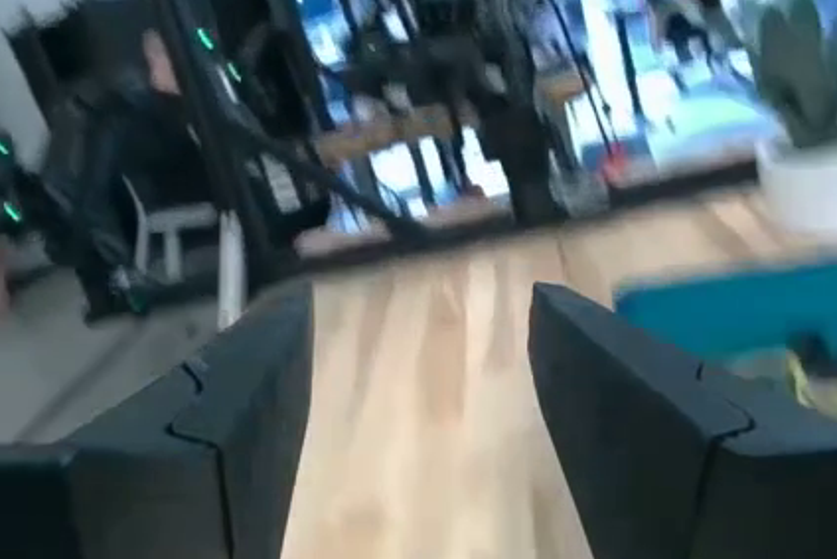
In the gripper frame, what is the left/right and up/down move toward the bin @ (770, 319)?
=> Right by 25.5cm, then down by 16.1cm
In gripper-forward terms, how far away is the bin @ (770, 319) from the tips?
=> Approximately 27.6cm
